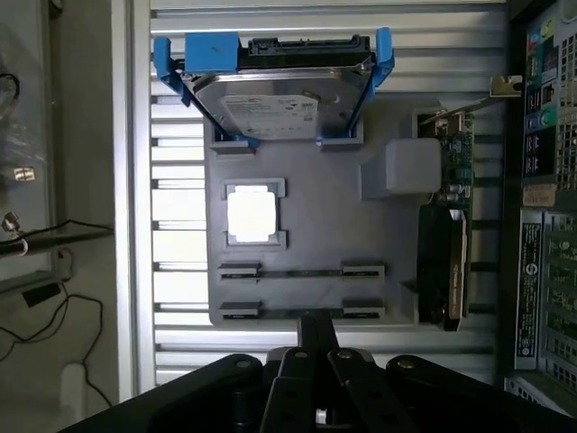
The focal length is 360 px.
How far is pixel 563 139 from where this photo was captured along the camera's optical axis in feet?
0.849

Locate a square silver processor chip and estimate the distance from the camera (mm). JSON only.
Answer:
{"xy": [251, 215], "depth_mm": 315}

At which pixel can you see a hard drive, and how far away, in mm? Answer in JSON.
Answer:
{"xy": [275, 104], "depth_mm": 221}

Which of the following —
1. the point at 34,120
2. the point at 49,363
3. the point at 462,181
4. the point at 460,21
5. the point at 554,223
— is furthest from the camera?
the point at 49,363

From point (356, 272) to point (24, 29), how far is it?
128.7 cm

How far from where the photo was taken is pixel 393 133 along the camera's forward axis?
32.2 centimetres

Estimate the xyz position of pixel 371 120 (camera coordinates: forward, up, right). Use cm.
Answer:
(32.2, 9.1, 7.6)

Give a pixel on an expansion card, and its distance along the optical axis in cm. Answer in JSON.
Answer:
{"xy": [446, 234], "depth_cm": 25.5}

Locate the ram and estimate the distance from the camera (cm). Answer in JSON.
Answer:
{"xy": [302, 273], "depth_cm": 32.4}

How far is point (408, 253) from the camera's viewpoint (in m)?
0.323

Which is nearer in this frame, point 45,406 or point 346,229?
point 346,229

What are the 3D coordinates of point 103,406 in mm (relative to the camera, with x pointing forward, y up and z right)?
(1233, -653, -649)

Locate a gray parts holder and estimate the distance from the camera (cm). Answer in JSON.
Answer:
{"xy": [334, 225], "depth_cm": 32.6}

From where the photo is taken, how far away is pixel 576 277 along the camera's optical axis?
271mm

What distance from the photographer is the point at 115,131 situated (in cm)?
33.7

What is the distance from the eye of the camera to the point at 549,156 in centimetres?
27.4

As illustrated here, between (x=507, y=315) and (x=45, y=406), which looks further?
(x=45, y=406)

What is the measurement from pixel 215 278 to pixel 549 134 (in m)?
0.304

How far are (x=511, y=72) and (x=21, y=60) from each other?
128.4 centimetres

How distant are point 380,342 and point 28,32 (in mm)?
1312

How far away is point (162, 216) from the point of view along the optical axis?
1.118 ft

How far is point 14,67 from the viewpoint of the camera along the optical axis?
104.4 centimetres
